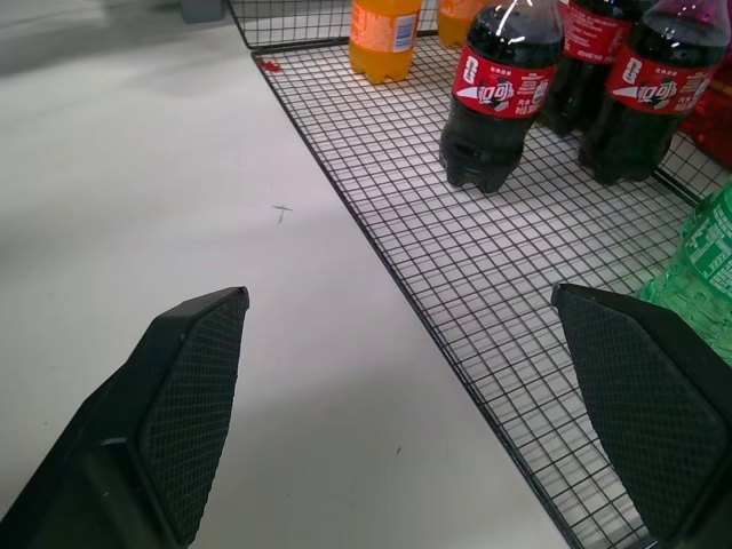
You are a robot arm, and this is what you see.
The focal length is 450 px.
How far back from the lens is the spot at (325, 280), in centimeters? The spot at (325, 280) sits 27.0 centimetres from the camera.
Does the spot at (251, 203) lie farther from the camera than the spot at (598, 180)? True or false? false
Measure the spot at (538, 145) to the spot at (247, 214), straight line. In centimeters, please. The distance of the spot at (538, 145) from the spot at (247, 214) is about 25.4 centimetres.
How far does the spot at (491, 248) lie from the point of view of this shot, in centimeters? In this image, the depth of the spot at (491, 248) is roughly 30.4 centimetres.
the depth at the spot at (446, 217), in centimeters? By my estimate, the spot at (446, 217) is 32.0 centimetres from the camera.
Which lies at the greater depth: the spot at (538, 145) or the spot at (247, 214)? Of the spot at (538, 145) and the spot at (247, 214), the more remote from the camera is the spot at (538, 145).
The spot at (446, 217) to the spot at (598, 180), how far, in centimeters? In the real scene, the spot at (446, 217) and the spot at (598, 180) are separated by 14.2 centimetres, point to point.
